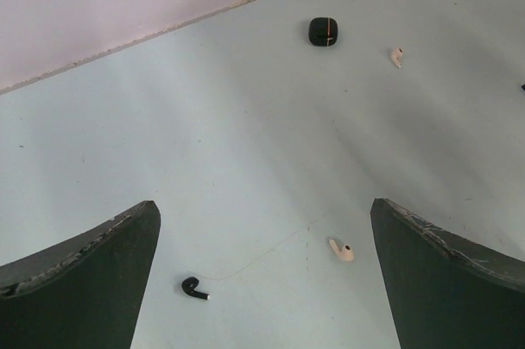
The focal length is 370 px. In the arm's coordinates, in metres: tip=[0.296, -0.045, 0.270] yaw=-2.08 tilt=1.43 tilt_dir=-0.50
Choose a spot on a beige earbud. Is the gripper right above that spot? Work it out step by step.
Beige earbud: at (344, 253)
Going straight down, the gripper lands at: (280, 319)
Gap right in the picture: about 0.070 m
Gap up in the picture: about 0.063 m
Picture right, in the arm's axes = (cos(yaw), sin(yaw)) = (cos(-2.08), sin(-2.08)) = (-0.487, -0.873)
Picture up, in the arm's axes = (-sin(yaw), cos(yaw)) = (0.873, -0.487)
Move = gap right * picture right + gap up * picture up = 0.070 * (-0.487, -0.873) + 0.063 * (0.873, -0.487) = (0.021, -0.092) m
Goal = tip + move = (0.296, -0.045) + (0.021, -0.092) = (0.317, -0.137) m
Distance to move = sqrt(0.021^2 + (-0.092)^2) = 0.094 m
Lined up (within 0.02 m)? 0.094 >= 0.02, so no
